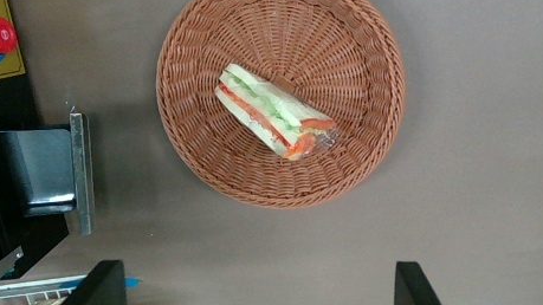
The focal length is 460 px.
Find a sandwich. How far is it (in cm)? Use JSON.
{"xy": [273, 115], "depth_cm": 49.7}
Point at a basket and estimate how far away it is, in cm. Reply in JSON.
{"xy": [201, 69], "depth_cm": 57.7}
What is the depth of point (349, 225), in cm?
64.1
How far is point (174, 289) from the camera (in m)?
0.685
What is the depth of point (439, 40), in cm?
56.4
